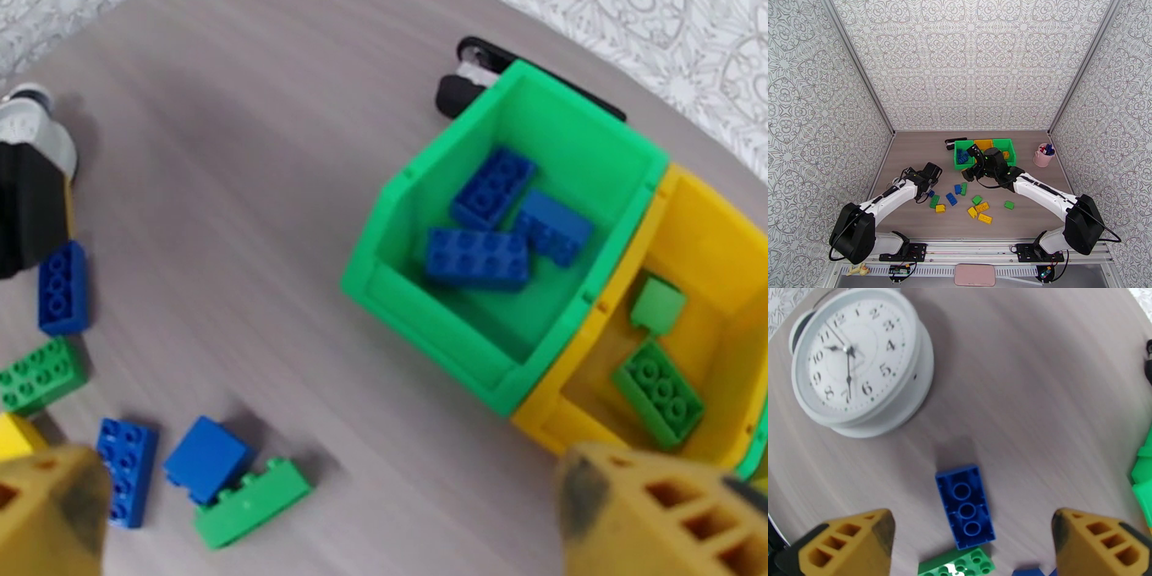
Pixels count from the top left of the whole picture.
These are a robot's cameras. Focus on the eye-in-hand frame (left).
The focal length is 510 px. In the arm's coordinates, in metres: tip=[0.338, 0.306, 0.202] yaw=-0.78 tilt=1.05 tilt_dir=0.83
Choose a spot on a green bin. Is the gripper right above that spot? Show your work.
Green bin: pixel (587, 137)
Going straight down, the gripper lands at: (368, 507)
Offset right in the image ≈ 0.151 m
Offset up in the image ≈ 0.201 m
Image right, in the arm's axes = (cos(yaw), sin(yaw)) = (cos(-0.78), sin(-0.78)) = (0.711, -0.703)
Image up, in the arm's axes = (-sin(yaw), cos(yaw)) = (0.703, 0.711)
Move = offset right × image right + offset up × image up = 0.151 × (0.711, -0.703) + 0.201 × (0.703, 0.711) = (0.249, 0.037) m
Target = tip + move = (0.338, 0.306) + (0.249, 0.037) = (0.587, 0.343) m
Length of the move = √(0.249² + 0.037²) = 0.252 m
Lined up (within 0.02 m)? 0.252 ≥ 0.02, so no
